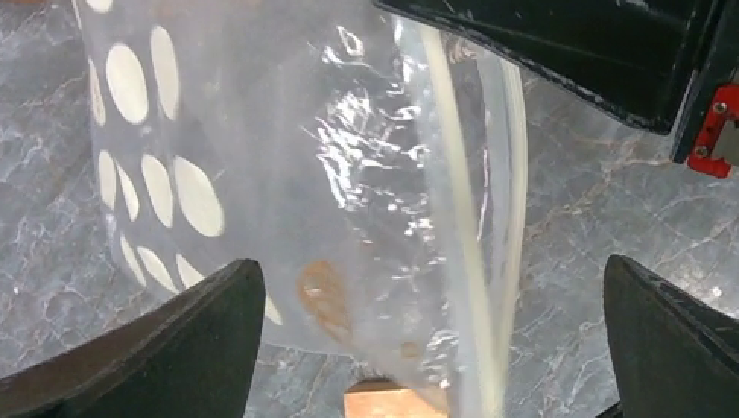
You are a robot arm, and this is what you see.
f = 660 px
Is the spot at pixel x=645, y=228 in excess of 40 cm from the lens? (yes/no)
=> No
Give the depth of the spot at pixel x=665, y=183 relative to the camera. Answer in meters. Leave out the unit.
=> 0.316
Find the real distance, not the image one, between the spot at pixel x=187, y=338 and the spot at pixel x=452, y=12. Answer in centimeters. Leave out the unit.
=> 9.3
